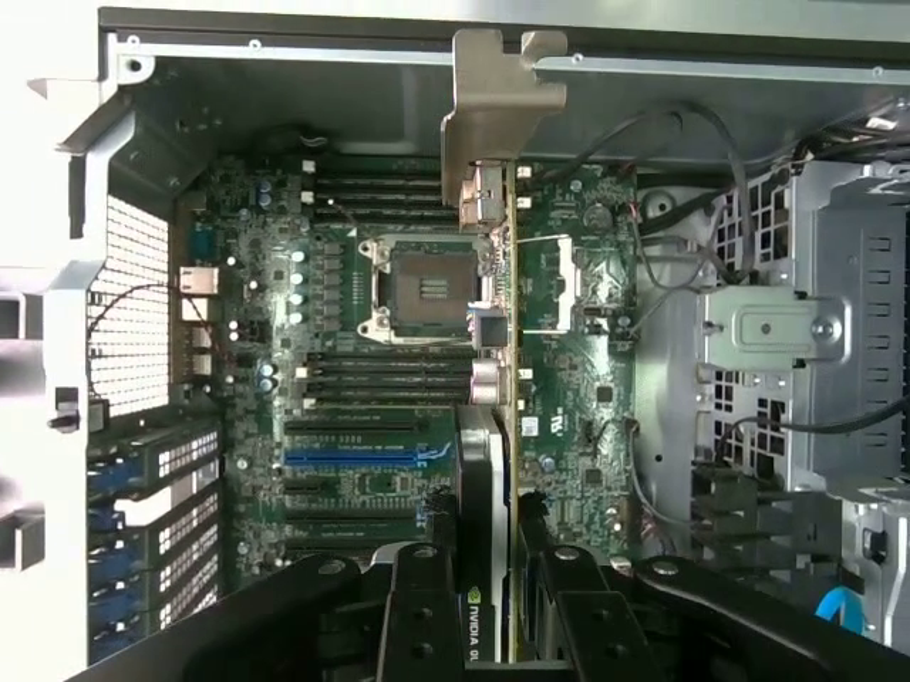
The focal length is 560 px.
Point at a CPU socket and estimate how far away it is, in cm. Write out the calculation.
Location: (428, 277)
Endpoints: (425, 235), (425, 343)
Span in pixels = 343 - 235 = 108 px
Real span: about 7.5 cm
Distance = focal length * real span / span in pixels = 560 * 7.5 / 108 = 38.9 cm
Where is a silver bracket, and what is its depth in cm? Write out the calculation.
Location: (757, 327)
Endpoints: (774, 287), (774, 370)
Span in pixels = 370 - 287 = 83 px
Real span: about 4.7 cm
Distance = focal length * real span / span in pixels = 560 * 4.7 / 83 = 31.7 cm
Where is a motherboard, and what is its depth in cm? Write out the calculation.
Location: (367, 316)
Endpoints: (196, 370), (632, 370)
Span in pixels = 632 - 196 = 436 px
Real span: about 29.7 cm
Distance = focal length * real span / span in pixels = 560 * 29.7 / 436 = 38.1 cm
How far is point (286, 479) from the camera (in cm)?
38.3
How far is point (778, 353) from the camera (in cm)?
32.0
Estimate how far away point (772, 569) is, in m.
0.324
